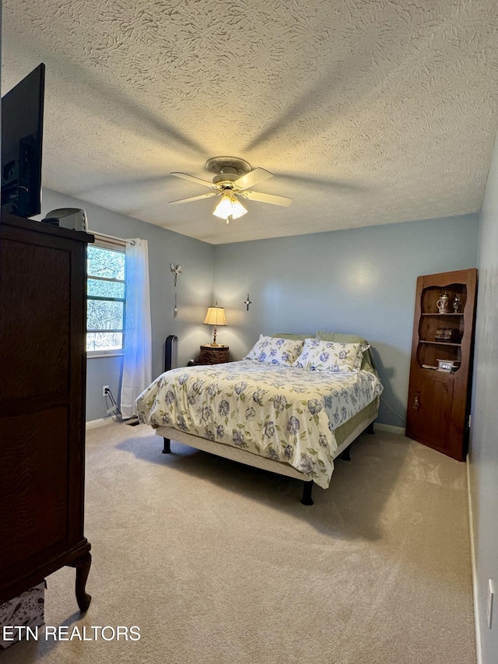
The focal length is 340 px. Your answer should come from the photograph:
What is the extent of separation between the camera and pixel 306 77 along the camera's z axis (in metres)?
1.58

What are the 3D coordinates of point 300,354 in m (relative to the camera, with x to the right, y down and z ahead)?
(0.61, 0.27, 3.95)

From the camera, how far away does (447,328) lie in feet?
11.5

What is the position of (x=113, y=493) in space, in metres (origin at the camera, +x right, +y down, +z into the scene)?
(-0.96, 1.14, 2.37)

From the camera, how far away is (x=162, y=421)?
2.92 m

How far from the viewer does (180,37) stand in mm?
1394

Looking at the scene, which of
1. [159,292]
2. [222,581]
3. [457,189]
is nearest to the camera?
[222,581]

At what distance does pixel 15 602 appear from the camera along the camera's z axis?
1275 millimetres

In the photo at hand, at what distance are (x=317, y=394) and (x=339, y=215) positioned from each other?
7.15 feet

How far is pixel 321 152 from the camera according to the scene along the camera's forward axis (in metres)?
2.27

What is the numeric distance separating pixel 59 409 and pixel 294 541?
4.92 feet

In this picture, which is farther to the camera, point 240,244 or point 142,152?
point 240,244

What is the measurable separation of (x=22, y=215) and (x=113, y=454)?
2416 millimetres

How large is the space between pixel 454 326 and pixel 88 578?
370 centimetres

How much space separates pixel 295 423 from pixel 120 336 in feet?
8.56

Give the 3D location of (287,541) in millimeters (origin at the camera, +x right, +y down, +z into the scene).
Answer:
(222, 1204, 1934)

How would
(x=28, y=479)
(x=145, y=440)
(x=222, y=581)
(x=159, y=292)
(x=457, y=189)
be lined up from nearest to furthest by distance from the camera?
(x=28, y=479) < (x=222, y=581) < (x=457, y=189) < (x=145, y=440) < (x=159, y=292)

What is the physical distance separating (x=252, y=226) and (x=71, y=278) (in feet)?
10.7

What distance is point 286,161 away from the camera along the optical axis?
2418 millimetres

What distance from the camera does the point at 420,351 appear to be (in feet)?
12.0

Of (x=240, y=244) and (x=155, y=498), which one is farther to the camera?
(x=240, y=244)

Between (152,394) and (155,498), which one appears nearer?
(155,498)

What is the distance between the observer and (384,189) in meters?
2.89
